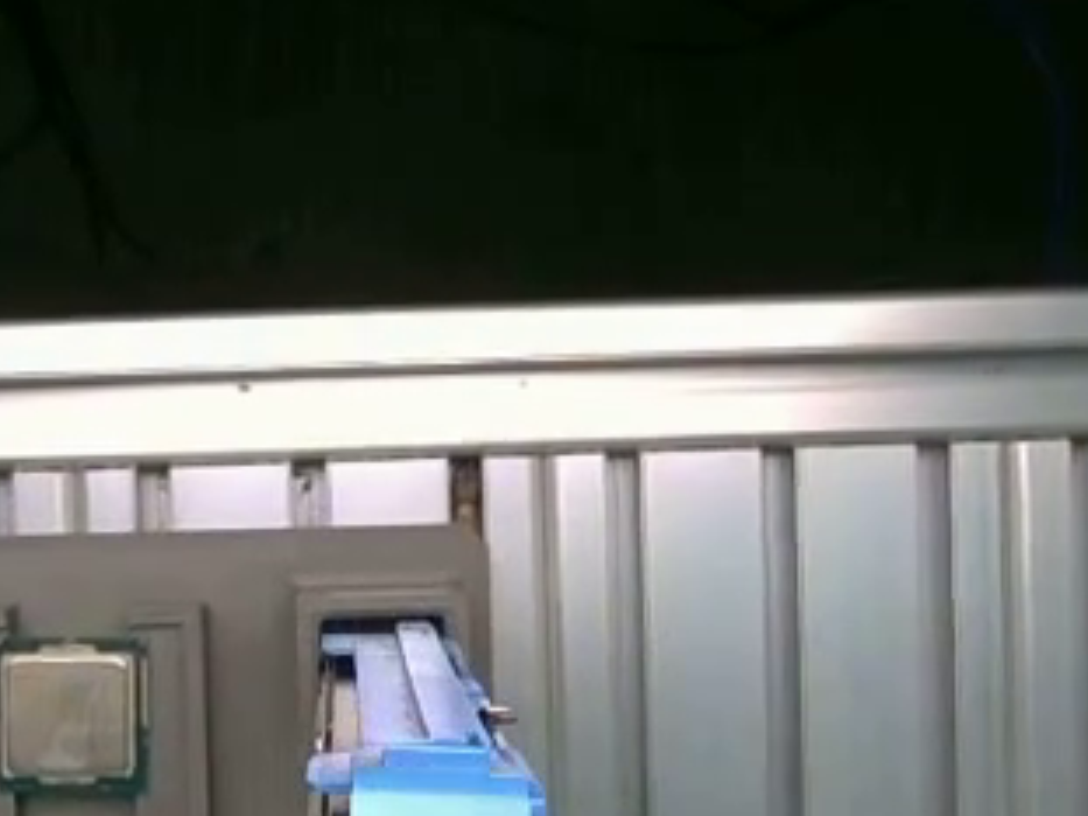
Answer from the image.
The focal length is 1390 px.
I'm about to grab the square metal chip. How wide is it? 34 millimeters.
